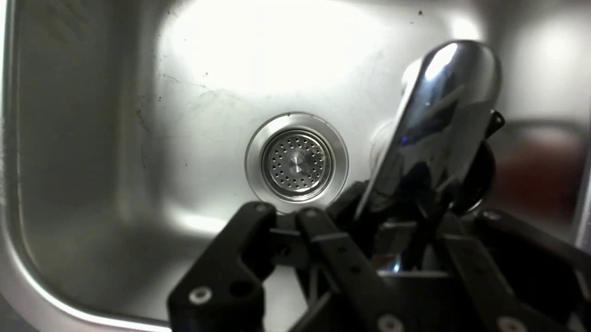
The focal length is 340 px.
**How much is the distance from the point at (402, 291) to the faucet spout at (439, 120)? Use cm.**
Roughly 6.5 cm in a straight line.

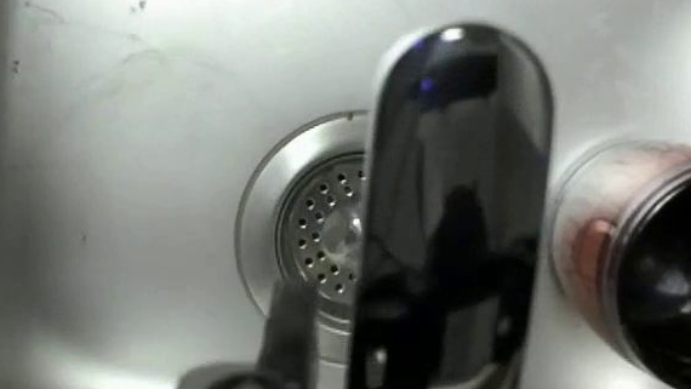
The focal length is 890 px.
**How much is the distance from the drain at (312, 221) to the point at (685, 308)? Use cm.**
Roughly 16.5 cm in a straight line.

